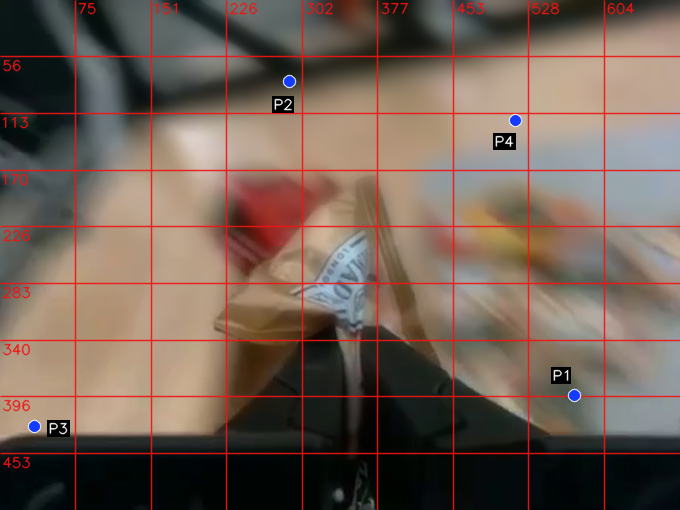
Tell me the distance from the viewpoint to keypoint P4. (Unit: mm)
441 millimeters
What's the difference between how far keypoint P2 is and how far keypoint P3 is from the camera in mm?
296 millimeters
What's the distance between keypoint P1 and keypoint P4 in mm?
275 millimeters
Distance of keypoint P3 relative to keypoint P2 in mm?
475 millimeters
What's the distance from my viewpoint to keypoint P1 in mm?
248 millimeters
